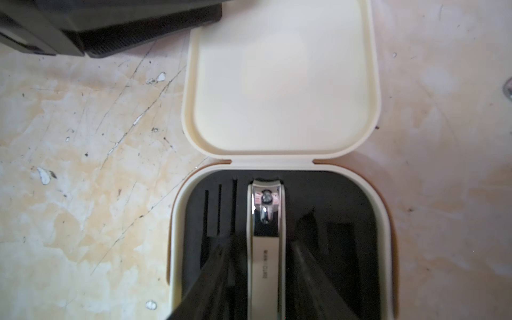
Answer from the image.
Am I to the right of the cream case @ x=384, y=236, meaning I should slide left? No
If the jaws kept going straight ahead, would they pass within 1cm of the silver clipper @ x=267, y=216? No
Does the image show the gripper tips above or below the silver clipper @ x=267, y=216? Below
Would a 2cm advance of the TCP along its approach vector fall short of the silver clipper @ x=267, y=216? No
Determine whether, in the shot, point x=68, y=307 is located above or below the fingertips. Below
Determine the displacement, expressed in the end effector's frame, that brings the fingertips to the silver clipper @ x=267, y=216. Right 0.5cm; up 2.1cm; forward 0.8cm
